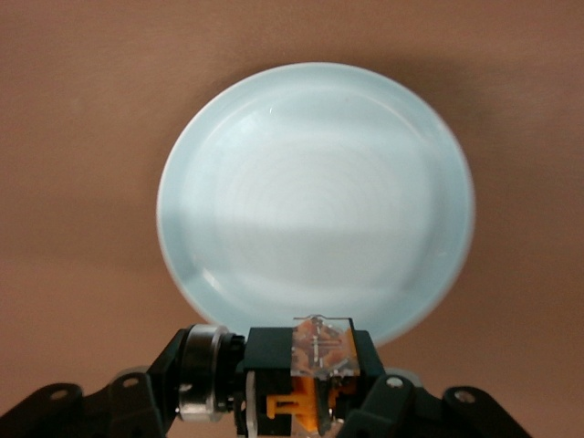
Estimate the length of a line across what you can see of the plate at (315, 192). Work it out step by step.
Physical size ≈ 18.2 cm
Edge pixels: (159, 190), (473, 211)
Size in pixels = √((473 - 159)² + (211 - 190)²) = 315 px
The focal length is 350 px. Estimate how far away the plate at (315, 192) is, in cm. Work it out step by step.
Distance = focal length × physical size / size in pixels = 350 × 18.2 / 315 = 20.2 cm
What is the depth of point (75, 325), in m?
0.260
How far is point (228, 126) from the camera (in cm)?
20.0
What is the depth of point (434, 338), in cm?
26.2
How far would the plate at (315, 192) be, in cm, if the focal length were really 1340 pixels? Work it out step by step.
Distance = focal length × physical size / size in pixels = 1340 × 18.2 / 315 = 77.4 cm
